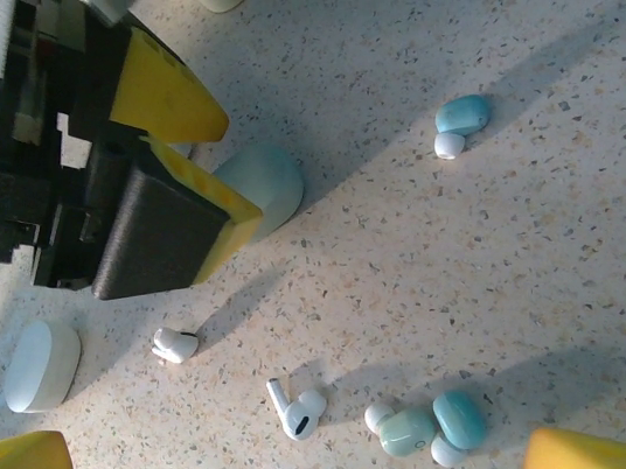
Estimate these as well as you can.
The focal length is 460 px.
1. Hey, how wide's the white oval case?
45 mm
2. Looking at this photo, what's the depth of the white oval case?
281 mm
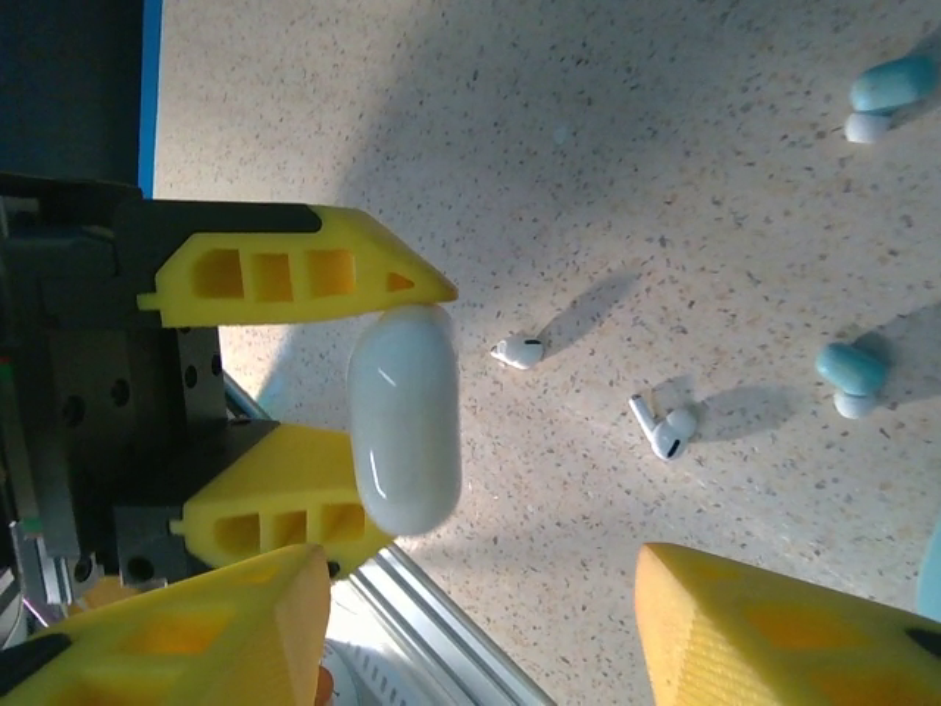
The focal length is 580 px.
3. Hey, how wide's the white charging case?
22 mm
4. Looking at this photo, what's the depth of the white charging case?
108 mm
